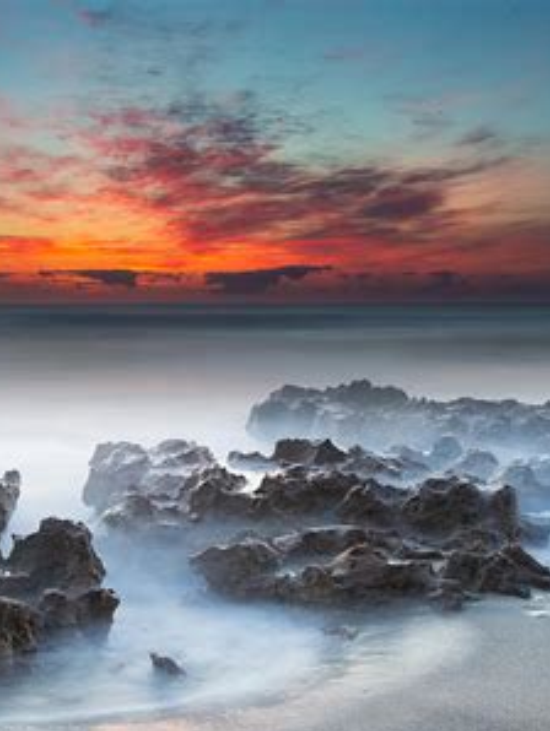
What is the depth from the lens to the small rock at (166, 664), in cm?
451.6
